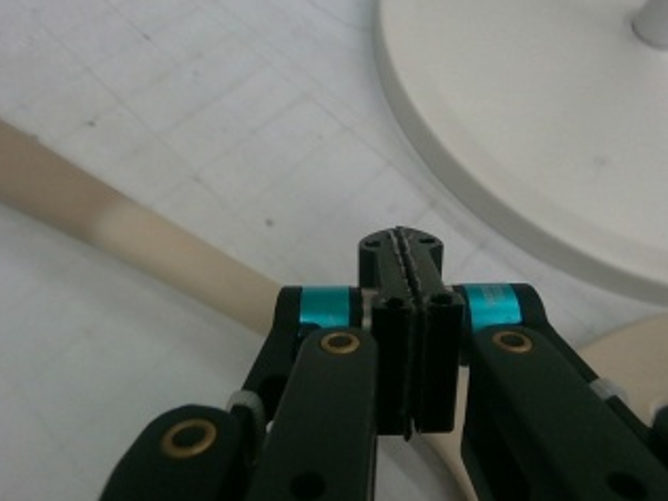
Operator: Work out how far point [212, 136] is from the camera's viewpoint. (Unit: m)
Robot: In this image, the depth of point [212, 136] is roughly 0.146 m.
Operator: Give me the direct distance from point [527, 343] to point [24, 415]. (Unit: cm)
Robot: As the crow flies, point [527, 343] to point [24, 415] is 11.6 cm.
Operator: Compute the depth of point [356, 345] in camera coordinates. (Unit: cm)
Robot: Point [356, 345] sits 6.7 cm from the camera.
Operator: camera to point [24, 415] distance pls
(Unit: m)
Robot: The camera is separated from point [24, 415] by 0.112 m.
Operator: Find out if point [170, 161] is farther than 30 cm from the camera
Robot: No.
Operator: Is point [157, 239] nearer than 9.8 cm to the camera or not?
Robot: No.
